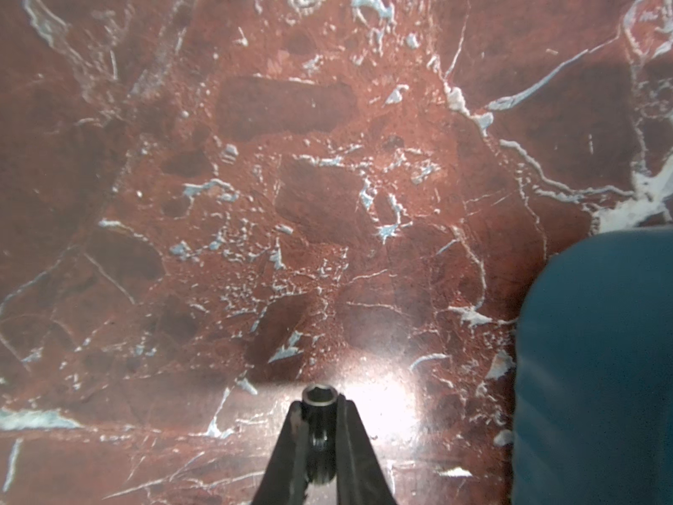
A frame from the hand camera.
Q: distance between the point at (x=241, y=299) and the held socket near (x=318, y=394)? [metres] 0.046
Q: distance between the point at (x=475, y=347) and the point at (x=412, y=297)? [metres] 0.035
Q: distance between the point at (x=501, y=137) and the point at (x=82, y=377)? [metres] 0.190
